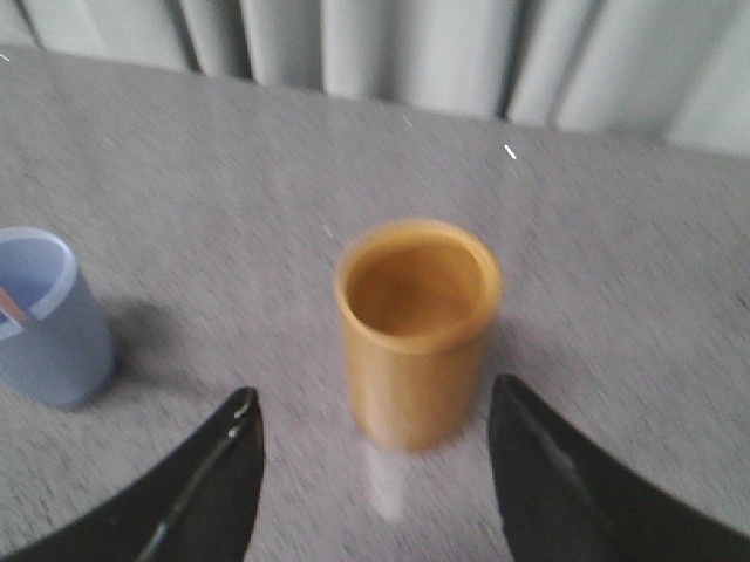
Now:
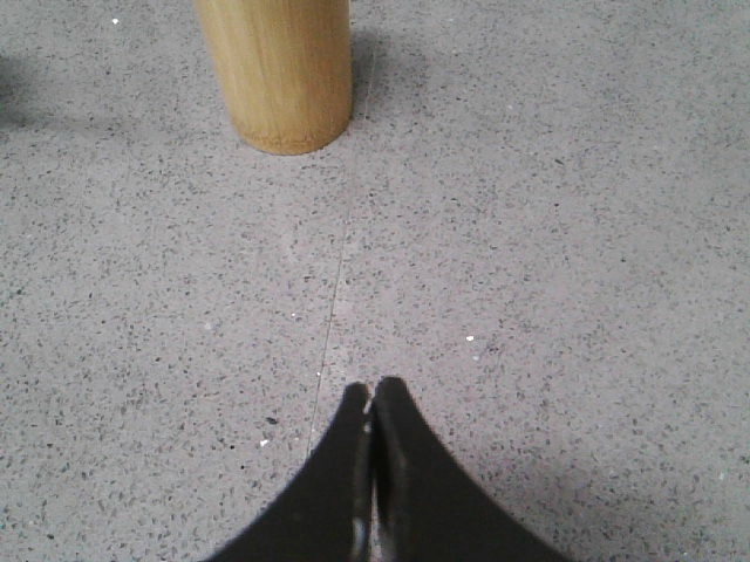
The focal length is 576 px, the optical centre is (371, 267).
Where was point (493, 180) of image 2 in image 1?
hidden
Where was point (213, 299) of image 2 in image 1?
out of view
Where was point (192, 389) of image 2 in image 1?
out of view
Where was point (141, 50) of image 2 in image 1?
[273, 311]
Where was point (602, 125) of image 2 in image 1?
[737, 468]
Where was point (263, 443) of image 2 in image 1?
out of view
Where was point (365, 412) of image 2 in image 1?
on the gripper
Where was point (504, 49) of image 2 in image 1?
[629, 353]
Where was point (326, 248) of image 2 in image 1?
out of view
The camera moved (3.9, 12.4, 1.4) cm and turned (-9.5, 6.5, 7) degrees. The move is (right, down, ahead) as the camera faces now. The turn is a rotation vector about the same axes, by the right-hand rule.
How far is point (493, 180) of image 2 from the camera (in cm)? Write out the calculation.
Same point in image 1: hidden, so can't triangulate
Depth by eye ≈ 34.5 cm
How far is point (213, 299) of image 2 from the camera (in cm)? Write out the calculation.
Same point in image 1: out of view, so can't triangulate
Depth by eye ≈ 30.3 cm
